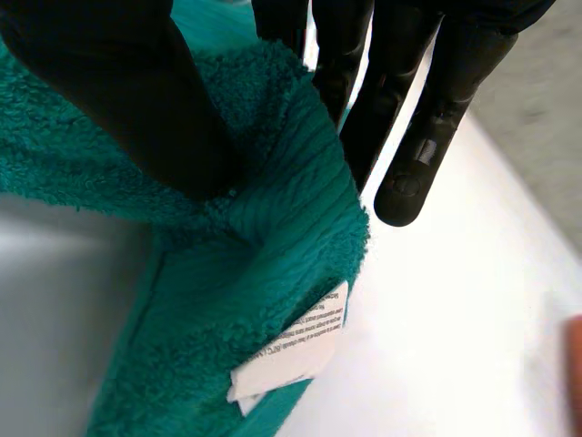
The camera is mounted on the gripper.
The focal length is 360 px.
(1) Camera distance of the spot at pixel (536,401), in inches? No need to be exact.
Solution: 11 in
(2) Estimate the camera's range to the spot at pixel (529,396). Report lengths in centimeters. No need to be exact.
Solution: 27 cm
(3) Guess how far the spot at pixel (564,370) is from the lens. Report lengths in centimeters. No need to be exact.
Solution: 33 cm
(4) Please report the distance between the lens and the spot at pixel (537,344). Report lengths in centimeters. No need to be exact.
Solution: 33 cm
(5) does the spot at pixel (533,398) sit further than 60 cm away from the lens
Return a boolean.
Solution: false
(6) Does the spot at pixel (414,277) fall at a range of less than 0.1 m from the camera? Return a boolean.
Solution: false
